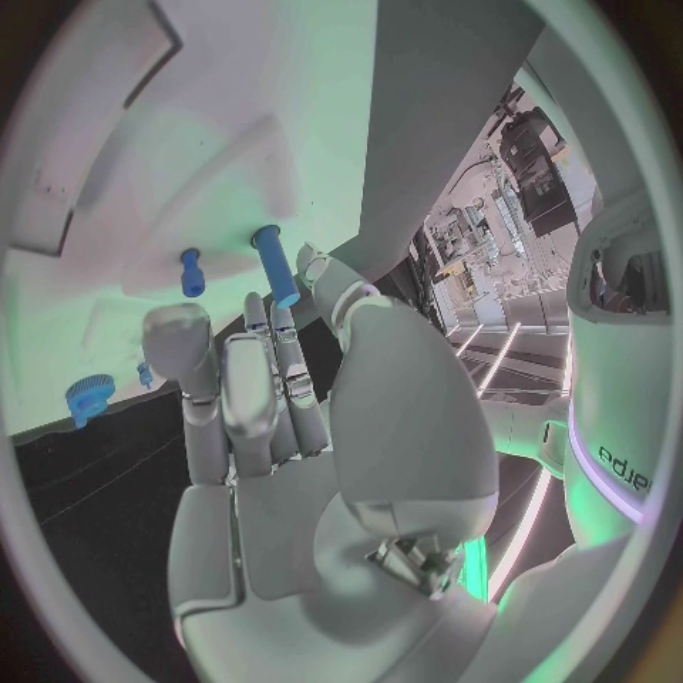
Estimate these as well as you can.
Operator: At which pixel can you see a blue cylindrical peg, and how far away, in metres?
Robot: (275, 263), 0.113 meters
Operator: Where in the image do you see a shorter blue peg, and how far from the camera (in metres)?
Robot: (191, 269), 0.083 meters
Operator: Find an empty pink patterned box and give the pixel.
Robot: Not visible
